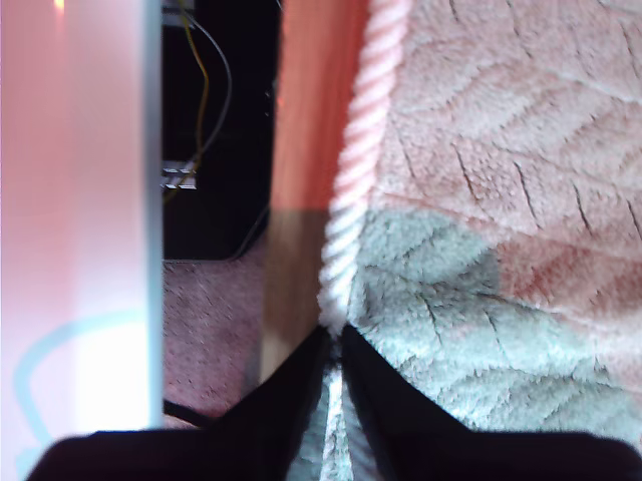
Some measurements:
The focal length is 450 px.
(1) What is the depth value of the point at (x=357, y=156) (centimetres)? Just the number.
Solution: 11.6
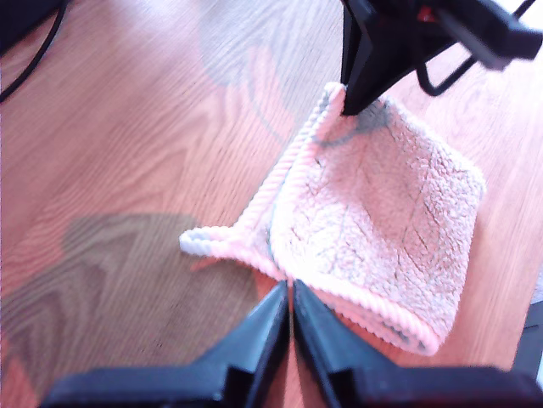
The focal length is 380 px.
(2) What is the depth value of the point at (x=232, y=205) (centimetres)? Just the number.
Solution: 27.9
